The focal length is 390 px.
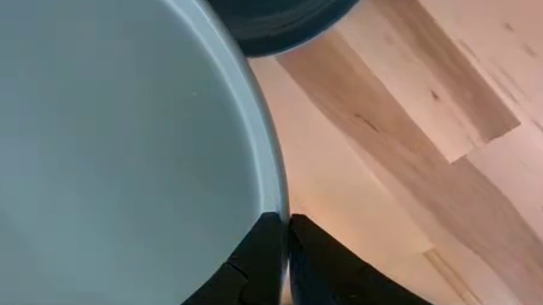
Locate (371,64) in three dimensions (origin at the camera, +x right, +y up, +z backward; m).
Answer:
(0.062, 0.054, -0.248)

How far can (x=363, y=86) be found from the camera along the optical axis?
255 mm

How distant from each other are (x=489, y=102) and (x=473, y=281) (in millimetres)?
130

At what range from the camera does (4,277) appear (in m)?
0.144

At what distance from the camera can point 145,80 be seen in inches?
4.58

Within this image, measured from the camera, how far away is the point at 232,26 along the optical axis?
0.259 m

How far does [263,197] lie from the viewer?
11.4 centimetres

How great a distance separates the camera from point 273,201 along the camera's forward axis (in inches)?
4.39

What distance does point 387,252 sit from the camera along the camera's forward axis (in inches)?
11.71

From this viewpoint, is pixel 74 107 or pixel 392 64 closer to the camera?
pixel 74 107

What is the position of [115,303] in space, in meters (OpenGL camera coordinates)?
(-0.059, -0.057, -0.143)

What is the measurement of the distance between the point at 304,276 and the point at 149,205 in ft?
0.224

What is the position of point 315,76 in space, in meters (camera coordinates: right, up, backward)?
(0.029, 0.050, -0.266)

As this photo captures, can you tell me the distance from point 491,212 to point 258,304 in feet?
0.788

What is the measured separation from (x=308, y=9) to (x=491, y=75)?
10.9 cm

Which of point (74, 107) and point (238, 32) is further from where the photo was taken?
point (238, 32)

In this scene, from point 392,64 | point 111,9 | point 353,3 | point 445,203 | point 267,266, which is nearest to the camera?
point 267,266

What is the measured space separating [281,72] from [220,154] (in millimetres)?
168

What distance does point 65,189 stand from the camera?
0.135m

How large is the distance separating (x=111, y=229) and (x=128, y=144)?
0.108ft

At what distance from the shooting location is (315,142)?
285 millimetres

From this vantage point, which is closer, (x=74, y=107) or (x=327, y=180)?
(x=74, y=107)

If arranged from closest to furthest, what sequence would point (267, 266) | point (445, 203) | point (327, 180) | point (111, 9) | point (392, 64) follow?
point (267, 266), point (111, 9), point (392, 64), point (445, 203), point (327, 180)
